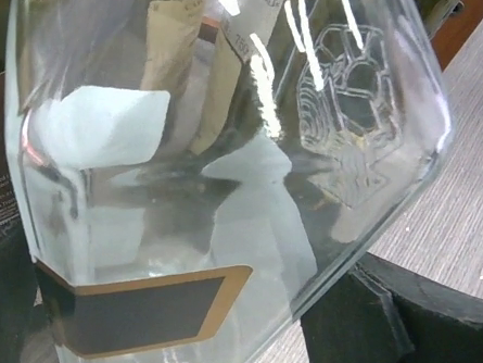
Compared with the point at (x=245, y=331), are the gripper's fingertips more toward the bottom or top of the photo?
top
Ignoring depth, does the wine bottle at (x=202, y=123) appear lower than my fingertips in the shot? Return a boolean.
false
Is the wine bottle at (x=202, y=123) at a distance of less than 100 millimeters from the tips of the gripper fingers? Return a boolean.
true
